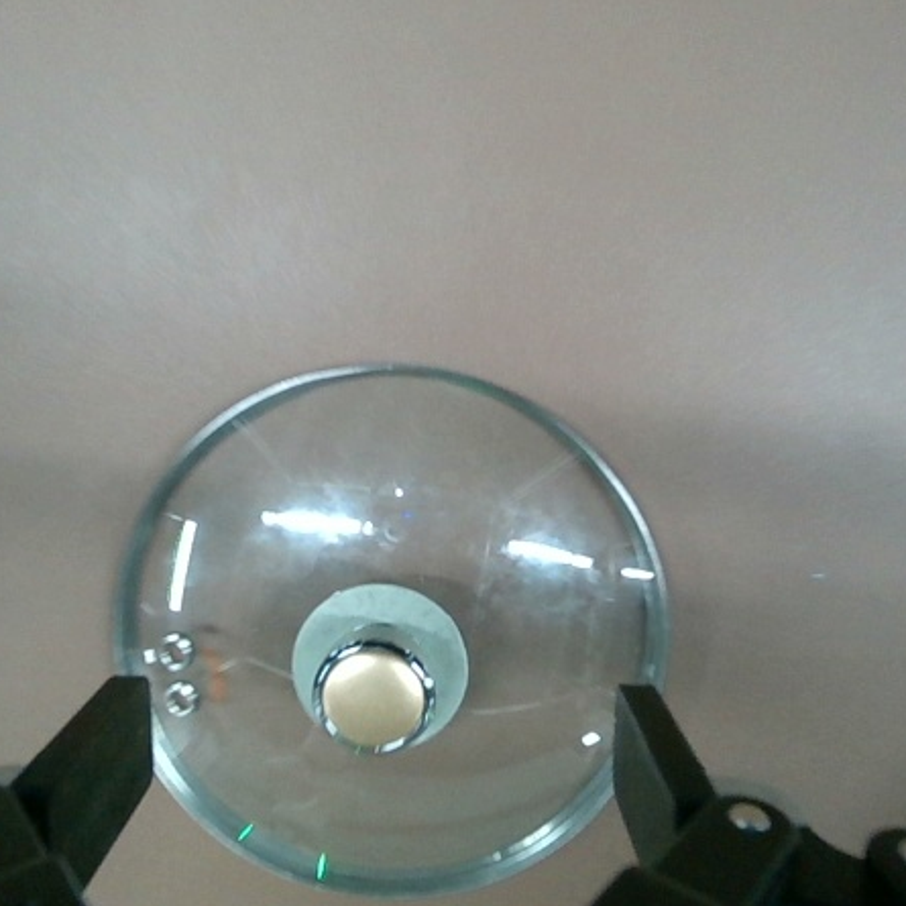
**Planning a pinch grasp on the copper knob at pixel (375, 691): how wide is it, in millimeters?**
42mm

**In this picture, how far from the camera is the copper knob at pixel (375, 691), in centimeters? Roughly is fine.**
29cm

